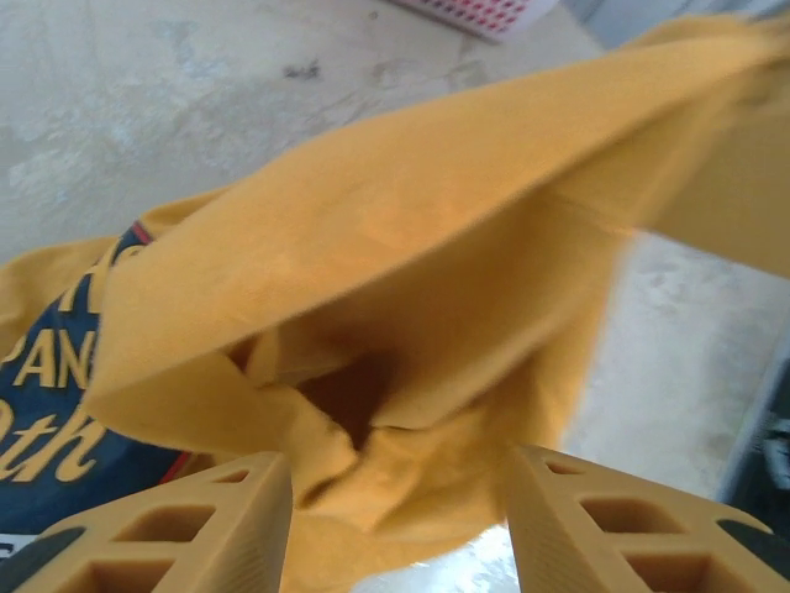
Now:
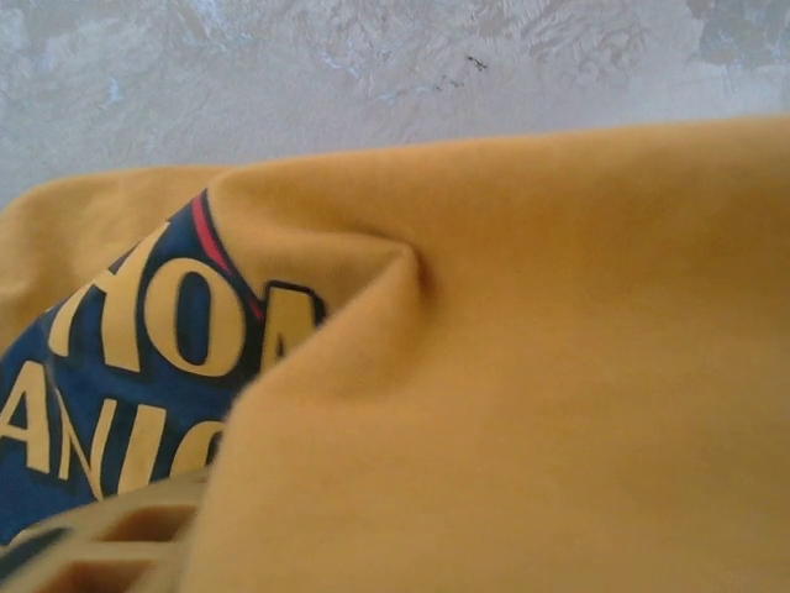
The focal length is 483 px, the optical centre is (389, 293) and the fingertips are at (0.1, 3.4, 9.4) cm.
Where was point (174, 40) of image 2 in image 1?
[99, 159]
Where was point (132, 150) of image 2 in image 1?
[76, 230]
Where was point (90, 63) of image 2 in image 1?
[42, 179]
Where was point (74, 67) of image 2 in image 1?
[30, 183]
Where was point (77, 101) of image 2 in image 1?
[34, 204]
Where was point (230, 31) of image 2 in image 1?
[137, 150]
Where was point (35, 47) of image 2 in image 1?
[1, 173]
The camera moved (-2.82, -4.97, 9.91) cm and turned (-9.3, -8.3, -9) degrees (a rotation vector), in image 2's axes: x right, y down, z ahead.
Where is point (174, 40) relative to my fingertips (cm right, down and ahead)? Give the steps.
In image 1: (99, 159)
Lens distortion: small
With the camera's turn undone = (99, 159) rotated by (9.3, 8.3, 9) degrees = (201, 44)
Disparity in x = 201 - 174 = 27 px
Pixels from centre = 201 - 389 = -188 px
Depth = (focal length * move right - pixels from centre * move ahead) / disparity = (483 * (-2.82) - (-188) * 9.91) / 27 = (-1362.06 - (-1863.08)) / 27 = 501.02 / 27 = 18.6 cm
Right of the camera ~ -8.4 cm
Down from the camera ~ -9.9 cm
Offset = (right, down, depth) - fingertips = (-8.4, -9.9, 18.6) - (0.1, 3.4, 9.4) = (-8.5, -13.3, 9.2) cm
Would the fingertips close on that exact spot? no
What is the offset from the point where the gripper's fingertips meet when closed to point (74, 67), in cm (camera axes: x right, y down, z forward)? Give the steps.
In image 1: (30, 183)
Lens distortion: small
With the camera's turn undone = (30, 183) rotated by (9.3, 8.3, 9) degrees = (138, 62)
Disparity in x = 138 - 74 = 64 px
Pixels from centre = 138 - 389 = -251 px
Depth = (focal length * move right - pixels from centre * move ahead) / disparity = (483 * (-2.82) - (-251) * 9.91) / 64 = (-1362.06 - (-2487.41)) / 64 = 1125.35 / 64 = 17.6 cm
Right of the camera ~ -11.6 cm
Down from the camera ~ -8.4 cm
Offset = (right, down, depth) - fingertips = (-11.6, -8.4, 17.6) - (0.1, 3.4, 9.4) = (-11.7, -11.8, 8.2) cm
Would the fingertips close on that exact spot? no
